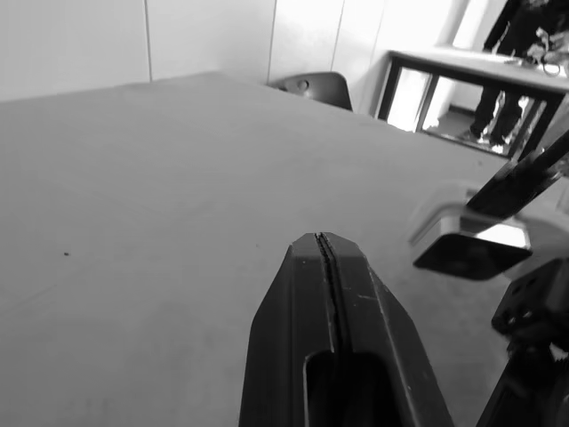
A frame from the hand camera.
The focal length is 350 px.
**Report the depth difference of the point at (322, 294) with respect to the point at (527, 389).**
About -5.9 cm

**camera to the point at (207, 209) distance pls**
About 28.8 cm

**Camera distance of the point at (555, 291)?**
About 13.1 cm

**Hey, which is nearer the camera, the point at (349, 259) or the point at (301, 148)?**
The point at (349, 259)

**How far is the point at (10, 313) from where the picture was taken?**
About 18.1 cm

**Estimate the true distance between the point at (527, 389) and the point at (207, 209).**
About 23.3 cm

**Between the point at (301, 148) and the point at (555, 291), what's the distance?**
About 33.8 cm

